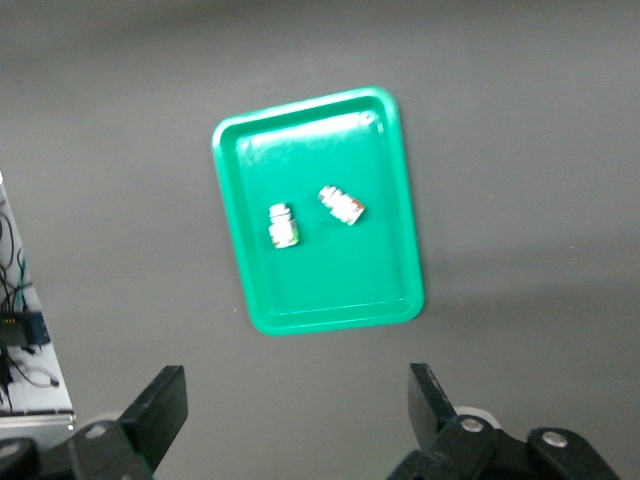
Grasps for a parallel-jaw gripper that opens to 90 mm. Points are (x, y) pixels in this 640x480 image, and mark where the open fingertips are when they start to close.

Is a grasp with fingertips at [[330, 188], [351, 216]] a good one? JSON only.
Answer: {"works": false, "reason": "too_narrow"}

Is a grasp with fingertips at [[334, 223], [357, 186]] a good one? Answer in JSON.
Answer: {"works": true}

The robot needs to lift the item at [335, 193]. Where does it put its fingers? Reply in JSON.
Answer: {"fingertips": [[331, 217], [351, 187]]}

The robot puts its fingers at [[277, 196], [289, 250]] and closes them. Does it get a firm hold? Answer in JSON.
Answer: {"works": true}

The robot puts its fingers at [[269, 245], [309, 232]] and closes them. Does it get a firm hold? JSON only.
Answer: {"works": true}

